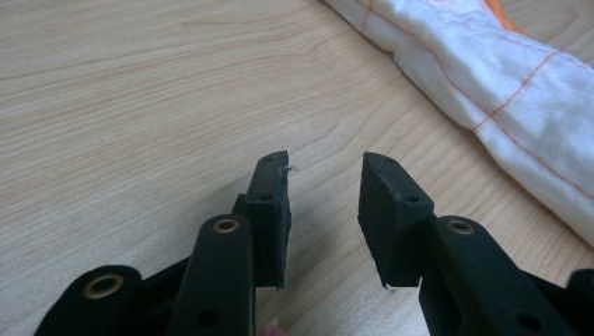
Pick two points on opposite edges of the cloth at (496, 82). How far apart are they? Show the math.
Actual size ≈ 6.0 cm
Endpoints: (459, 122), (536, 41)
Size in pixels = √((536 - 459)² + (122 - 41)²) = 112 px
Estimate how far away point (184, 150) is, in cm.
12.8
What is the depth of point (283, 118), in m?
0.146
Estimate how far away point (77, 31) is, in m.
0.150
